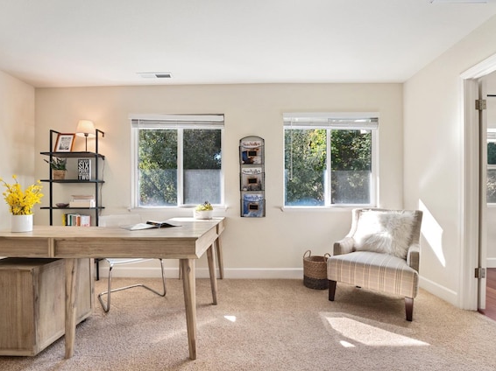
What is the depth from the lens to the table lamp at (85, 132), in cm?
337.1
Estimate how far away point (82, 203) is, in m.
3.398
